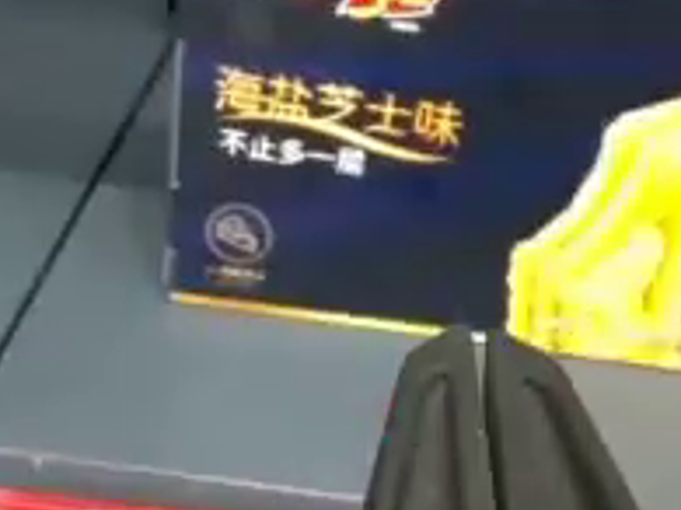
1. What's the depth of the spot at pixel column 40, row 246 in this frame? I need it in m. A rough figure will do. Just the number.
0.33
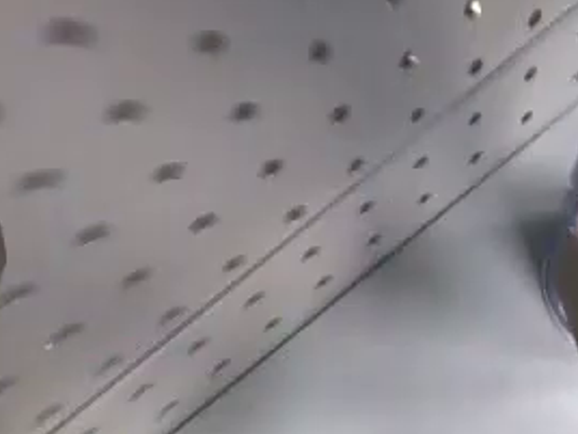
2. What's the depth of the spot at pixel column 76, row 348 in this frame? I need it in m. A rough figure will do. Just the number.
0.20
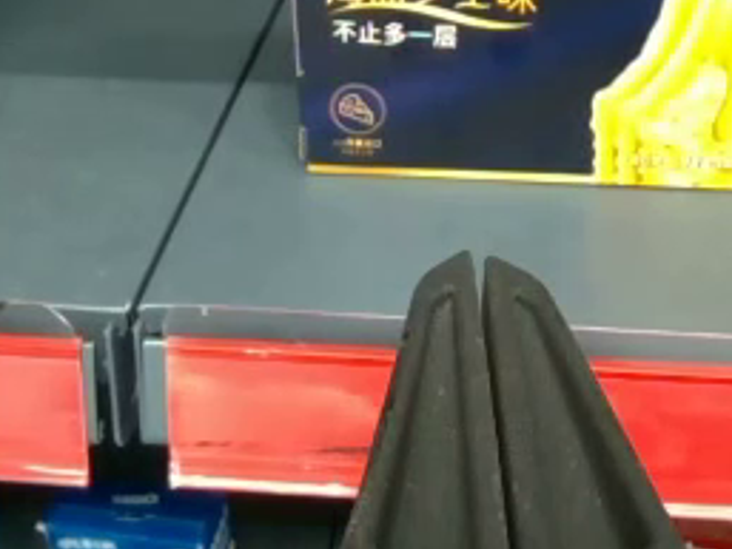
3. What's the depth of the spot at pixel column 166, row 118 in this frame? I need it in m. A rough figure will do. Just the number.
0.34
